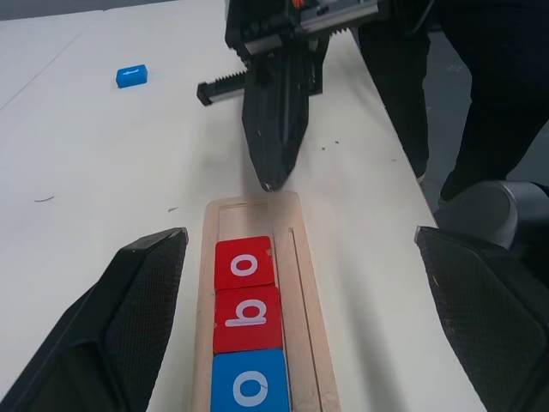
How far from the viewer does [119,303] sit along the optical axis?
0.064m

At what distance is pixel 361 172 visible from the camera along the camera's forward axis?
0.231 m

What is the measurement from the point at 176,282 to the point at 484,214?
1.129ft

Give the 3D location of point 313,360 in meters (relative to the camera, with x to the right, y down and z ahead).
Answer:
(0.017, 0.066, 0.146)

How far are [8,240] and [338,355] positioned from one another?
0.227 metres

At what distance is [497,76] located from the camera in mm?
646

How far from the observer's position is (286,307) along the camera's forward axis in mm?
163

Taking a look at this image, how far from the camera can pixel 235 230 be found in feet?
0.666

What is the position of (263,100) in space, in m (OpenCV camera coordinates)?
(-0.005, -0.051, 0.160)

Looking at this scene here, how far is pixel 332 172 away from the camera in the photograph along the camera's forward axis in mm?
234

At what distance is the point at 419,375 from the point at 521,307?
9.7 cm

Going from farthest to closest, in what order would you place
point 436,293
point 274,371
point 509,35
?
point 509,35, point 274,371, point 436,293

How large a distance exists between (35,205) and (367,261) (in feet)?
0.783

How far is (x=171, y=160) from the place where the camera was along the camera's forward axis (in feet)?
0.872

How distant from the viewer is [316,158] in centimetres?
24.6

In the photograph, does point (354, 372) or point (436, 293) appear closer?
point (436, 293)

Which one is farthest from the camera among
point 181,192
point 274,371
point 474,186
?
point 474,186

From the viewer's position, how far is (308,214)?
210 millimetres

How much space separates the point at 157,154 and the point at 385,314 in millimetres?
208

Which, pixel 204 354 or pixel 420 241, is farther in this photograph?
pixel 204 354

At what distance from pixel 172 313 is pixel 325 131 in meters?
0.209

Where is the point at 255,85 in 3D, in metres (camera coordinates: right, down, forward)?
(-0.010, -0.062, 0.167)

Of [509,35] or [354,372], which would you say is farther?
[509,35]
